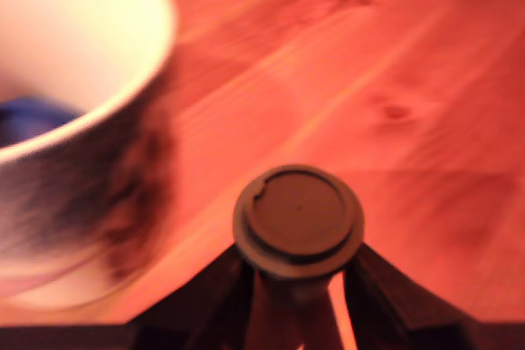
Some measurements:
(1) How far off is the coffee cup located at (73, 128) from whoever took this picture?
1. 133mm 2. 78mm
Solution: 2.
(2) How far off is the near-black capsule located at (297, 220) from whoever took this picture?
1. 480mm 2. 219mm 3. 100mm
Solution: 3.
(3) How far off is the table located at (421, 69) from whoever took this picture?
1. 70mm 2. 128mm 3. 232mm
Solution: 3.
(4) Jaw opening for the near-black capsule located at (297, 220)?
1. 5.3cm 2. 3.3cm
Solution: 2.
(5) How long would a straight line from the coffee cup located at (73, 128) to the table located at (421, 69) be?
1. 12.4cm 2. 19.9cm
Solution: 2.
